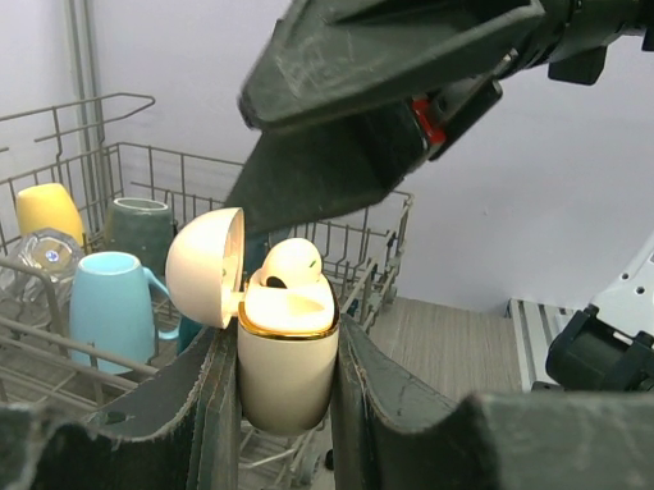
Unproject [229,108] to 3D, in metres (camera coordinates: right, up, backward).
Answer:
(-0.151, 0.212, -0.777)

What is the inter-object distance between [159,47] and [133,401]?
2.627 ft

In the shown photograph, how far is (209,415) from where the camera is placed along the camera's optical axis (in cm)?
7.9

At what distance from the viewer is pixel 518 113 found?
68.4cm

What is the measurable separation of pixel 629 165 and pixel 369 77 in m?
0.675

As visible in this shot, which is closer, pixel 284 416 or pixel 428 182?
pixel 284 416

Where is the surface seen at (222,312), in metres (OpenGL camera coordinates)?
(-0.023, -0.015, -0.107)

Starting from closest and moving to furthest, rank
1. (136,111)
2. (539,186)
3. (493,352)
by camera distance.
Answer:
(493,352) → (539,186) → (136,111)

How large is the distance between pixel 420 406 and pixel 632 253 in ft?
2.511

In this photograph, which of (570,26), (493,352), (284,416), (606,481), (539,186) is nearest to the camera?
(606,481)

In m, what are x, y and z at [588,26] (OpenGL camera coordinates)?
(0.110, 0.092, -0.219)

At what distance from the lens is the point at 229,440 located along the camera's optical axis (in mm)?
98

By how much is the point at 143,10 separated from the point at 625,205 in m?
0.748

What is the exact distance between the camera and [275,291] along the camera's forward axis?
11.4 cm

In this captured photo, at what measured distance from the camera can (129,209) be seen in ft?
2.032

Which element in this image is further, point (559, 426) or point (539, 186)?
point (539, 186)

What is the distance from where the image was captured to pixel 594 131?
0.675 m

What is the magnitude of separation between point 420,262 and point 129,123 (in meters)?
0.530

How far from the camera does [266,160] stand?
212 mm

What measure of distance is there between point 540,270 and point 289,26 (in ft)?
2.343

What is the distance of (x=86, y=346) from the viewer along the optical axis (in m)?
0.336

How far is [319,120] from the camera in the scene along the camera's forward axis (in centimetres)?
13.1

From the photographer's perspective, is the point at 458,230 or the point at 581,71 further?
the point at 458,230
